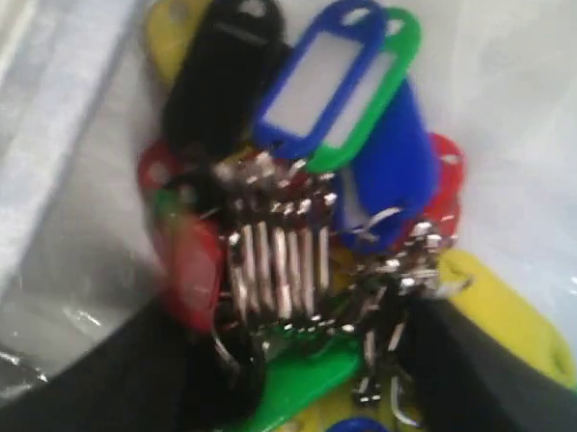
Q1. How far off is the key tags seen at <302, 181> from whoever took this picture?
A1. 10.1cm.

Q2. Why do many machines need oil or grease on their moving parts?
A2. It reduces friction and wear between the parts as they rub against each other.

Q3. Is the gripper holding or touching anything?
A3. The dark, blurry shapes at the bottom edge, which may be the gripper's fingers, seem to be at the pile of plastic tags and metal clips, but it's unclear whether they are gripping anything.

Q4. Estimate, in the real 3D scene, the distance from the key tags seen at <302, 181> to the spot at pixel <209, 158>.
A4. 2.2cm.

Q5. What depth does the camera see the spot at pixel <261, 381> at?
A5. 10.3cm.

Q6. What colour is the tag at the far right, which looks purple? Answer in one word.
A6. Yellow

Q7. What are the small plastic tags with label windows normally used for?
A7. They are normally attached to keys so that each key can be labelled and identified.

